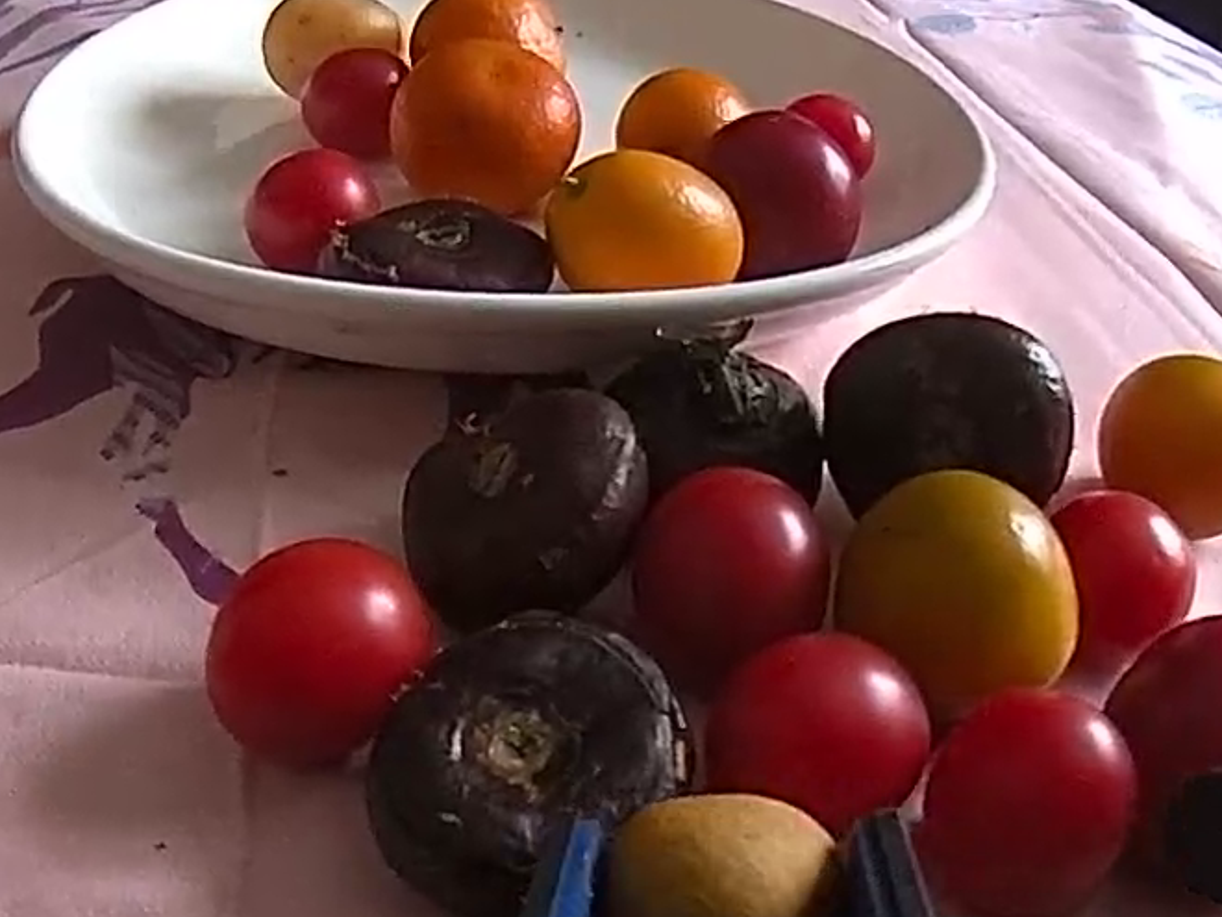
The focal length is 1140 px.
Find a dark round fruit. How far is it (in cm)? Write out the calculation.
Location: (526, 758)
Edges: (382, 855), (643, 657)
Span in the image = sqrt((643 - 382)^2 + (855 - 657)^2) = 328 px
Physical span ≈ 4.2 cm
Depth = focal length * physical span / span in the image = 1140 * 4.2 / 328 = 14.6 cm
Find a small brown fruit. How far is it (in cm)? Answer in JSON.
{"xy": [724, 901], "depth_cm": 11.1}
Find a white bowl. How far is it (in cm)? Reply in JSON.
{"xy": [128, 163], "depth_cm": 26.0}
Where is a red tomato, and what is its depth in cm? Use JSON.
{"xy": [1026, 804], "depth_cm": 13.9}
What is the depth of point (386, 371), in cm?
22.8
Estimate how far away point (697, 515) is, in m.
0.166
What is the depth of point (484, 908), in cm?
13.0
